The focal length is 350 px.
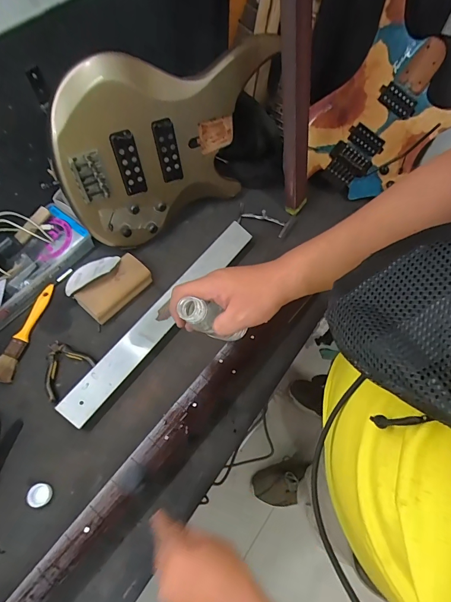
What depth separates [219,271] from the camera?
42.2 cm

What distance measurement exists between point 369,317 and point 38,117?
655mm

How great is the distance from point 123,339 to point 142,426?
152 mm

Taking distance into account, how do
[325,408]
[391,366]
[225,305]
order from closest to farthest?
[391,366] → [225,305] → [325,408]

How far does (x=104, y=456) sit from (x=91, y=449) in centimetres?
2.4

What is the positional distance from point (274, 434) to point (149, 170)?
1.06 m

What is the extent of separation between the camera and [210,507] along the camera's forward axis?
1206mm

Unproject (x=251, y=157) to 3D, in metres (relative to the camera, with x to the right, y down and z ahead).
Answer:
(0.061, -0.334, 0.809)

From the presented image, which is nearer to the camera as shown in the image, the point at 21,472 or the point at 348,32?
the point at 21,472

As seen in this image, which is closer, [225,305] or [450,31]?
[225,305]

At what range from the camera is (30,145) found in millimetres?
633

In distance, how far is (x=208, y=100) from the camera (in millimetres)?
649

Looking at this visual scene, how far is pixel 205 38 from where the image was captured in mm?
741

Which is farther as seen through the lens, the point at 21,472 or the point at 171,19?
the point at 171,19

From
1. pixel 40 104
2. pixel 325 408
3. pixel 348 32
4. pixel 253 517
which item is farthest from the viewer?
pixel 253 517

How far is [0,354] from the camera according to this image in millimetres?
608

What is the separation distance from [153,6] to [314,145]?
1.368ft

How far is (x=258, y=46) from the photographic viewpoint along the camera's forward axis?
2.226ft

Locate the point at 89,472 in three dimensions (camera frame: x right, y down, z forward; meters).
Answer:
(-0.214, 0.269, 0.549)

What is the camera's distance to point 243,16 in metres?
0.77

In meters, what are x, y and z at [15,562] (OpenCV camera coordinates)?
(-0.298, 0.371, 0.496)

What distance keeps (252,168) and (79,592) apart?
0.83 metres

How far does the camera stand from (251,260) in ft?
2.36
